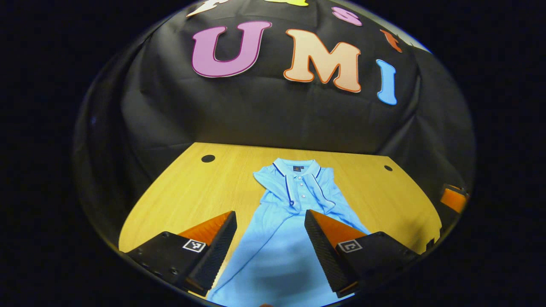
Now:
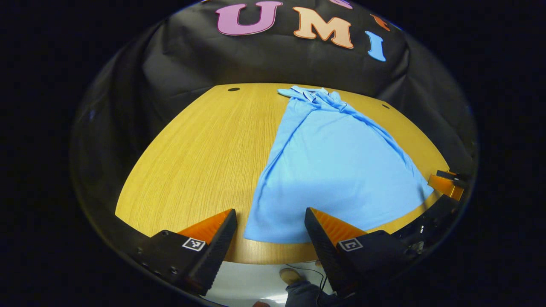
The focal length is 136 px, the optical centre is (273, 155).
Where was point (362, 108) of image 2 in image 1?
[361, 186]
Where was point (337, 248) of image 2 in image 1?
on the gripper
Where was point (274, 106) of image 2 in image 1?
[240, 207]
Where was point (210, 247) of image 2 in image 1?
on the gripper
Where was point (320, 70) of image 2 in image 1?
[316, 129]
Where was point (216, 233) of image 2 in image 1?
on the gripper
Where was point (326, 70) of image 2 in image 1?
[323, 128]
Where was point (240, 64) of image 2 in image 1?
[218, 121]
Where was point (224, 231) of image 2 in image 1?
on the gripper
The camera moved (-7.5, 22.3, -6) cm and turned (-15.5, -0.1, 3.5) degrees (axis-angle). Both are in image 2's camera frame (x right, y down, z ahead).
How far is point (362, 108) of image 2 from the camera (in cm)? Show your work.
Same point in image 1: (361, 186)
Lens distortion: too large to triangulate
Depth by eye ≈ 45.3 cm
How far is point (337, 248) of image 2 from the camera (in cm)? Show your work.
Same point in image 1: it moves with the camera, so can't triangulate
Depth by eye ≈ 6.4 cm
